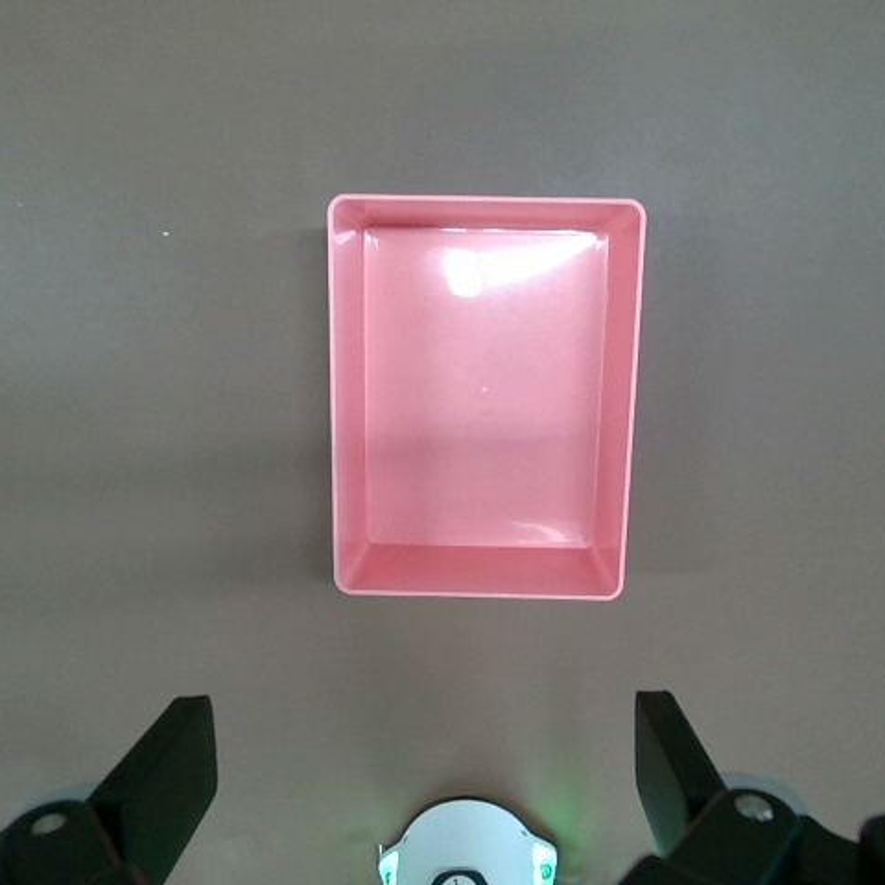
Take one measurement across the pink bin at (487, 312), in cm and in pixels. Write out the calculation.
Actual span ≈ 32.5 cm
Edge pixels: (480, 595), (487, 198)
Span in the image = √((487 − 480)² + (595 − 198)²) = 397 px
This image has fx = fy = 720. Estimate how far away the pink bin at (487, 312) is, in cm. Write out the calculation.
Distance from the camera = focal length × actual span ÷ span in the image = 720 × 32.5 ÷ 397 = 58.9 cm
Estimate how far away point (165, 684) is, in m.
0.725
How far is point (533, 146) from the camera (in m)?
0.618
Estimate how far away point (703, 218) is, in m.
0.626
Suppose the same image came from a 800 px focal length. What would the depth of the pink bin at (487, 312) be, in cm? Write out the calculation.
Distance from the camera = focal length × actual span ÷ span in the image = 800 × 32.5 ÷ 397 = 65.5 cm
